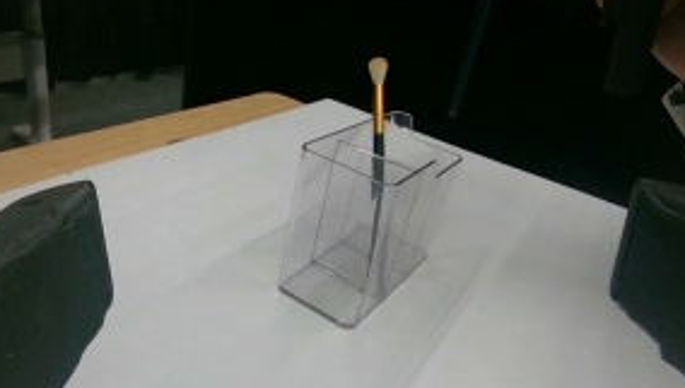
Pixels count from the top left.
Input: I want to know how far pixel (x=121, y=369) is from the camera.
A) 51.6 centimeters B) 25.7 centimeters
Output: B
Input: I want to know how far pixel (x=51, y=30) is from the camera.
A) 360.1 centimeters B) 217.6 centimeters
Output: B
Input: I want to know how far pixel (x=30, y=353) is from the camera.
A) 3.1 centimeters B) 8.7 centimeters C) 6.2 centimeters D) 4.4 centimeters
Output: C
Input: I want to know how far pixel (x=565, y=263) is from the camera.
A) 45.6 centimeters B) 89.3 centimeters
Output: A
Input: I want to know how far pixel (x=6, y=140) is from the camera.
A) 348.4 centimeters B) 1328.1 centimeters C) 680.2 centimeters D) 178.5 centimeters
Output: D
